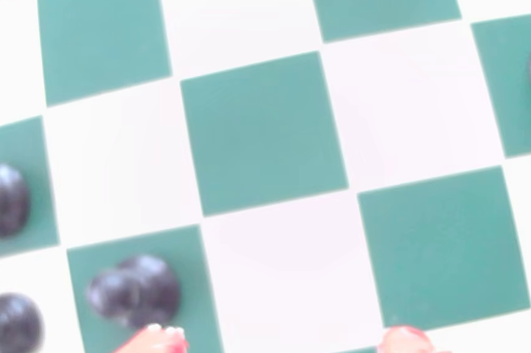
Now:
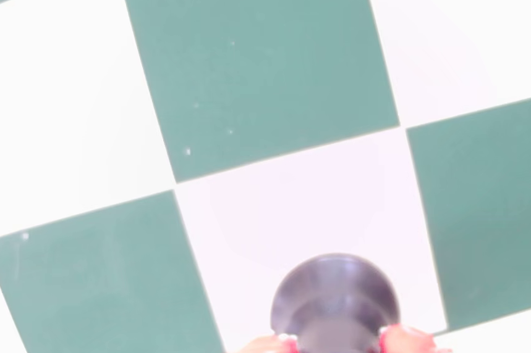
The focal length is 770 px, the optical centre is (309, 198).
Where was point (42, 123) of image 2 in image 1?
[294, 292]
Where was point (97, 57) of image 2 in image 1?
[339, 251]
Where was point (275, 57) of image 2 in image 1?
[457, 261]
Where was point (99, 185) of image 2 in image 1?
[330, 338]
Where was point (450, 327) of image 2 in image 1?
out of view
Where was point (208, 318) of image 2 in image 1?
out of view
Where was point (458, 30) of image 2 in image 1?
out of view
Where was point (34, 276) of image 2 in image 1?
out of view
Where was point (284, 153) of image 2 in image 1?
[458, 325]
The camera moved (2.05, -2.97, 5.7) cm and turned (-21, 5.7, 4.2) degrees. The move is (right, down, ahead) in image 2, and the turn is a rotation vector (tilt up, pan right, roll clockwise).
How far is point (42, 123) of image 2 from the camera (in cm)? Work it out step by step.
In image 1: (294, 292)
Lens distortion: too large to triangulate
Depth by eye ≈ 11.4 cm
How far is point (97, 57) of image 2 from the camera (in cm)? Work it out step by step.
In image 1: (339, 251)
Lens distortion: too large to triangulate
Depth by eye ≈ 11.2 cm
